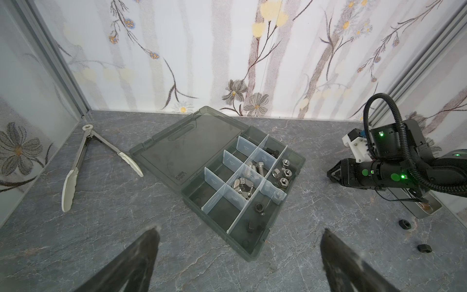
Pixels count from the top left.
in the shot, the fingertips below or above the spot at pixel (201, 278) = above
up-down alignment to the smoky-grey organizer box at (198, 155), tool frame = down: 15.2 cm
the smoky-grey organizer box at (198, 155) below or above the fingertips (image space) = above
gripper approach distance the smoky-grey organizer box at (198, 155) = 34.9 cm
